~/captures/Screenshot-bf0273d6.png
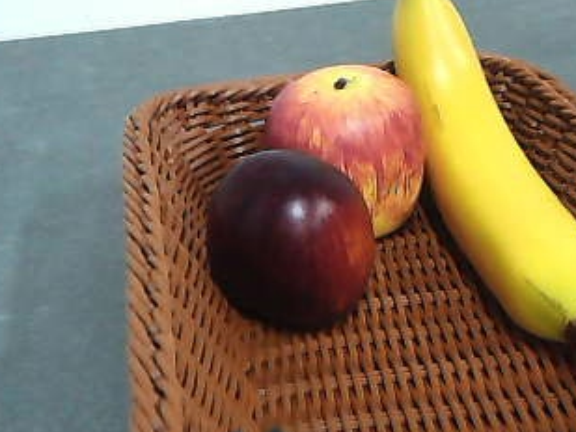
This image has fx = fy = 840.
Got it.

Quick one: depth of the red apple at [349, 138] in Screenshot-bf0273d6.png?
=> Approx. 342 mm
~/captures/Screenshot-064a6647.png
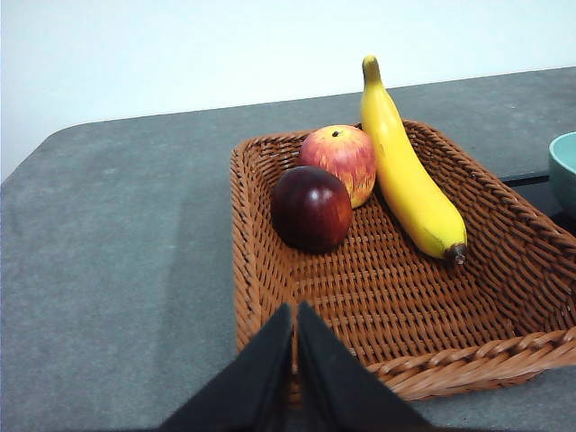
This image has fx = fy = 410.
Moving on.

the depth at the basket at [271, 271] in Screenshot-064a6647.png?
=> Approx. 269 mm
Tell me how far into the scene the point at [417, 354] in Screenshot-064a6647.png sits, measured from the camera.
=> Approx. 245 mm
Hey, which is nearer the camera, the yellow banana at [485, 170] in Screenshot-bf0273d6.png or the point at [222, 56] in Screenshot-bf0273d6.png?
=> The yellow banana at [485, 170] in Screenshot-bf0273d6.png
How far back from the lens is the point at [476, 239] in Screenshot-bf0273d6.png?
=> Approx. 326 mm
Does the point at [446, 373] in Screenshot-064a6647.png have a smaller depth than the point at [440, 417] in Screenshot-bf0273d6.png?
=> Yes
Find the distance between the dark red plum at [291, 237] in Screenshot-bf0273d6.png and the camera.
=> Approx. 297 mm
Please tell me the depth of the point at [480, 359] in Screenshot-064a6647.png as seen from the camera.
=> Approx. 180 mm
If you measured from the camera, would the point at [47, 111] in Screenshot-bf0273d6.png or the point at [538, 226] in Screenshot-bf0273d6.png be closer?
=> The point at [538, 226] in Screenshot-bf0273d6.png
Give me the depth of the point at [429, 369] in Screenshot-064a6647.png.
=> Approx. 178 mm
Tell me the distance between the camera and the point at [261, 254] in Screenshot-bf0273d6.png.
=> Approx. 300 mm
